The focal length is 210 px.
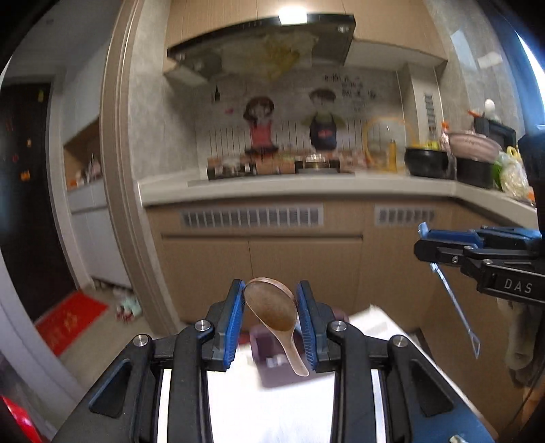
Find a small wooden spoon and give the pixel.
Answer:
(273,308)

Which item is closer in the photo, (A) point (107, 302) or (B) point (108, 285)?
(A) point (107, 302)

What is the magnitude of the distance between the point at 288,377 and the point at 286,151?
1.198m

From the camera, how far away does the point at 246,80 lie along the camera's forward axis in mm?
1112

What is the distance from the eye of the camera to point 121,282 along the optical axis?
1390 mm

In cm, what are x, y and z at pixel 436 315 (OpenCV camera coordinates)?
(78.4, 39.4, 70.6)

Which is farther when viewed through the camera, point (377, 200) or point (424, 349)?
point (424, 349)

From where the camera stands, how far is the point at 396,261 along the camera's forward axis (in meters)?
0.746

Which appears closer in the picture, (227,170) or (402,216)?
(402,216)

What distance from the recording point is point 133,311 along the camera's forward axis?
47.25 inches

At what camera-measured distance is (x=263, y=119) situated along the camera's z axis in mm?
1191

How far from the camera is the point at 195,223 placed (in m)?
0.856

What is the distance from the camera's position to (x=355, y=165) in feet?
3.869

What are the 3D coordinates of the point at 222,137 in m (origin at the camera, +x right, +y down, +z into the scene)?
(-0.327, -0.630, 1.278)

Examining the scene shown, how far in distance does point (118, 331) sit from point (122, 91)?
1.446 m

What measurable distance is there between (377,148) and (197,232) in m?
1.129

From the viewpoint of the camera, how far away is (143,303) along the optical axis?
94.3 centimetres

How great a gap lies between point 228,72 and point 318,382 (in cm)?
156.0
